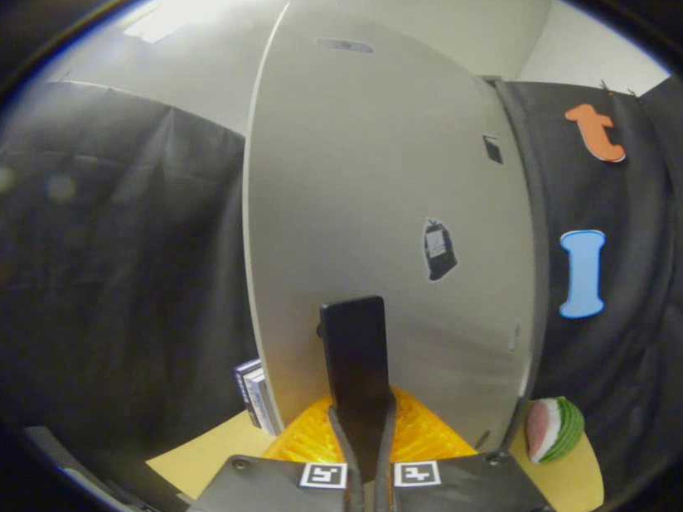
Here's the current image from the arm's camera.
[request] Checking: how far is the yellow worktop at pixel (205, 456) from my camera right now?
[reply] 0.491 meters
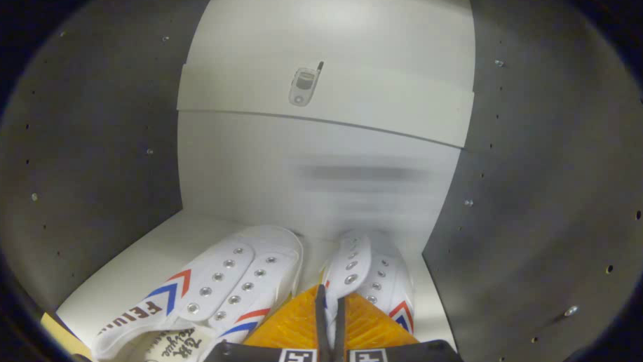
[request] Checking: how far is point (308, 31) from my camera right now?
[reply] 0.195 meters
